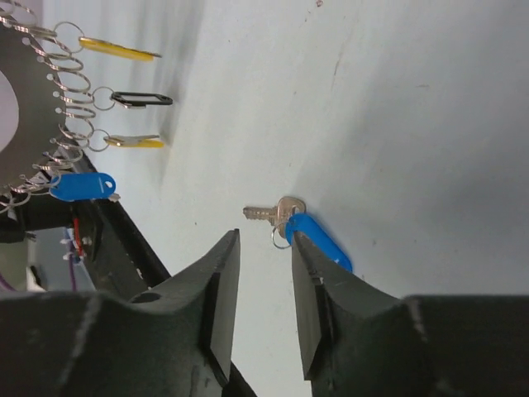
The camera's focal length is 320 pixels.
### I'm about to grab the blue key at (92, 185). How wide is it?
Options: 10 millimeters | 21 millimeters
21 millimeters

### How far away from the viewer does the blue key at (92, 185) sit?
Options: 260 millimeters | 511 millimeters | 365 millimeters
260 millimeters

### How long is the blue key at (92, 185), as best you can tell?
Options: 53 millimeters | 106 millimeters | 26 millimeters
53 millimeters

